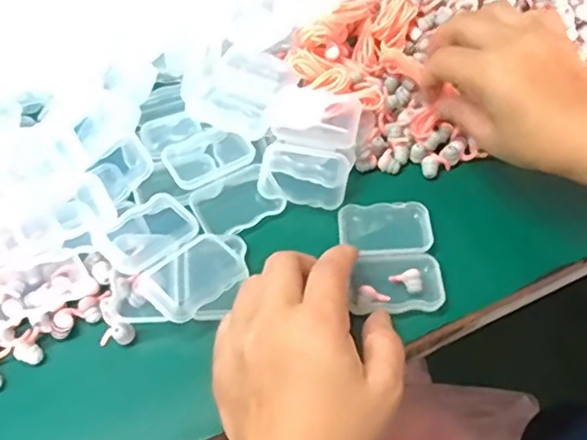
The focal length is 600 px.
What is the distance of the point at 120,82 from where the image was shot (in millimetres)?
412

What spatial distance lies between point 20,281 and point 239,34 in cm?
22.2

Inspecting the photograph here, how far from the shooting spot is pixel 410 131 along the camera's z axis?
40.5 centimetres

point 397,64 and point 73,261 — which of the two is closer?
point 73,261

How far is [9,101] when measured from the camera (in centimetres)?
41.0

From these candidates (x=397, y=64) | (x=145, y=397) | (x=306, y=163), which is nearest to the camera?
(x=145, y=397)

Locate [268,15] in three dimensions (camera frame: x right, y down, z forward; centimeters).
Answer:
(-1.8, -14.7, 43.5)

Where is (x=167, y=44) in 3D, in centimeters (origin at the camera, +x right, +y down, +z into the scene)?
(-9.2, -12.8, 44.3)

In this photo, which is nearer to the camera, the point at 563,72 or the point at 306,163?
the point at 563,72

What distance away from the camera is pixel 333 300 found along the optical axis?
0.29m

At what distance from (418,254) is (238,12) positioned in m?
0.22

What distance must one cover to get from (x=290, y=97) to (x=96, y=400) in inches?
8.48

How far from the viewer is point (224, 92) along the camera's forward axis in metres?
0.41

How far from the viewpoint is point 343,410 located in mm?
266

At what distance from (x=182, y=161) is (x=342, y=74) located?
12.1 cm

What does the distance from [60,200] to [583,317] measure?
1040 mm

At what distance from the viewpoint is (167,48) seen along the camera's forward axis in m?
0.44

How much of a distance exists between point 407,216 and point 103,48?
0.25 meters

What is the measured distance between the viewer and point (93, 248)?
1.124 ft

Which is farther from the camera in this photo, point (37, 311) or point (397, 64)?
point (397, 64)

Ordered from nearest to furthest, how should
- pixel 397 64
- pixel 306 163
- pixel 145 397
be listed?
1. pixel 145 397
2. pixel 306 163
3. pixel 397 64

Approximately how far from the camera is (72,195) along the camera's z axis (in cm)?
37.3

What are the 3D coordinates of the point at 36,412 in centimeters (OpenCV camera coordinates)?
(-13.3, 10.0, 31.9)
